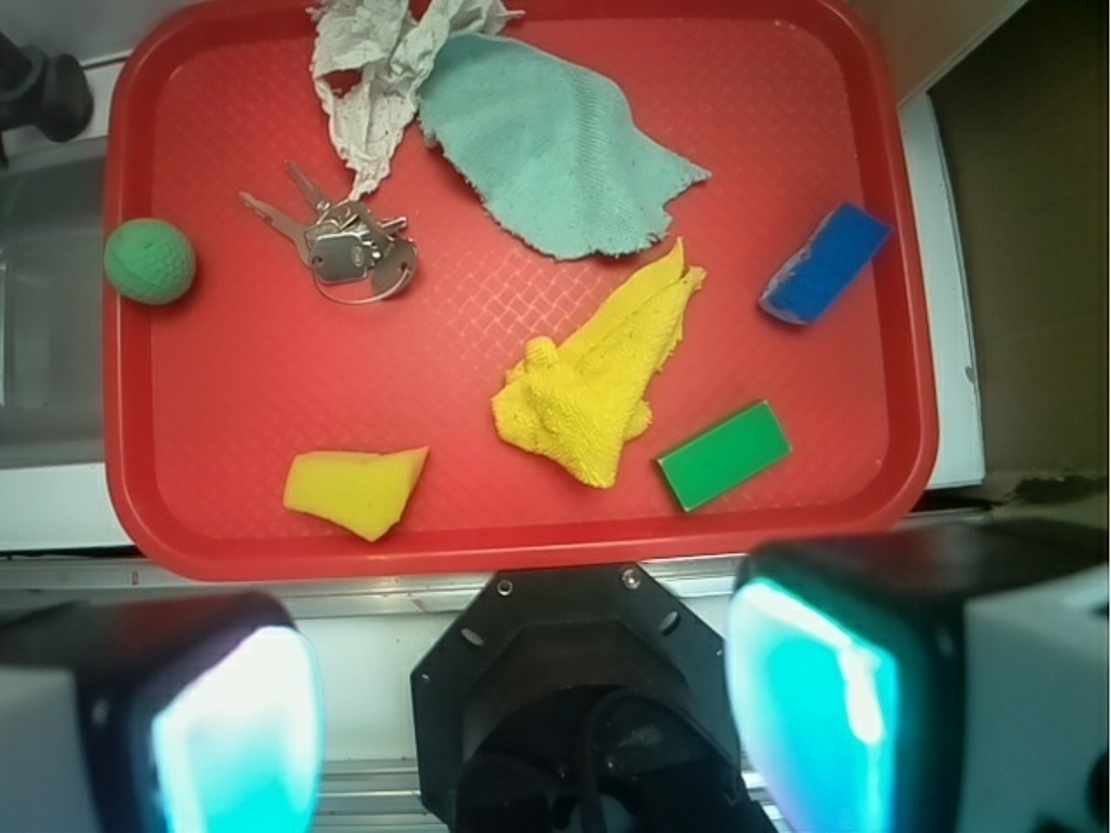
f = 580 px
(1) What is the real-world size of the wedge-cut yellow sponge @ x=354, y=490 at its longest?
Solution: 63 mm
(2) Jaw opening for the blue sponge @ x=825, y=266?
Solution: 30 mm
(3) How long is the blue sponge @ x=825, y=266 in actual size?
Solution: 70 mm
(4) Give your best guess for how wide the dimpled green ball is.
Solution: 40 mm
(5) Q: distance between the blue sponge @ x=825, y=266 and the wedge-cut yellow sponge @ x=354, y=490?
Solution: 249 mm
(6) Estimate depth: the blue sponge @ x=825, y=266.
Solution: 272 mm
(7) Can you estimate how wide the green sponge block actually is?
Solution: 30 mm
